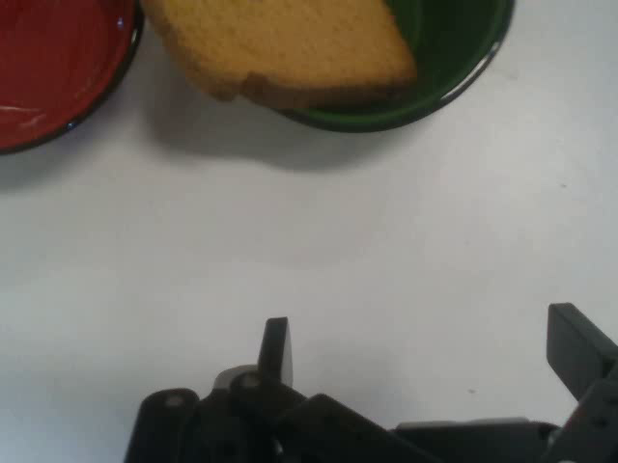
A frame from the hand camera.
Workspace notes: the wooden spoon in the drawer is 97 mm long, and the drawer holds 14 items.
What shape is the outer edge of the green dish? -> The green dish has a rounded, curved edge.
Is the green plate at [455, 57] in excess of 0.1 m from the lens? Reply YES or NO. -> YES.
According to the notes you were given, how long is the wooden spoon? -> The wooden spoon is 97 mm long.
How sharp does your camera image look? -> Slightly soft and grainy
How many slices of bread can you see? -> One slice
